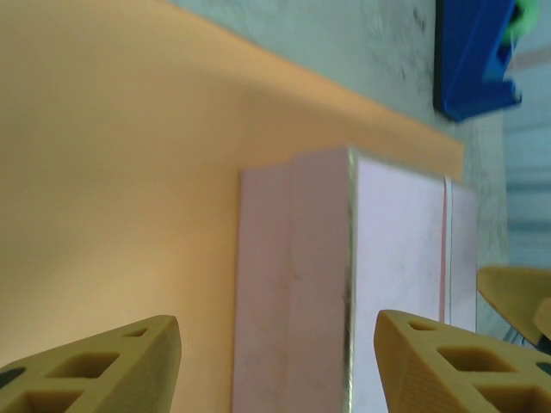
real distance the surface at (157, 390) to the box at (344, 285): 0.069 m
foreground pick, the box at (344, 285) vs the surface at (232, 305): the box at (344, 285)
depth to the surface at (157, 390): 0.078 m
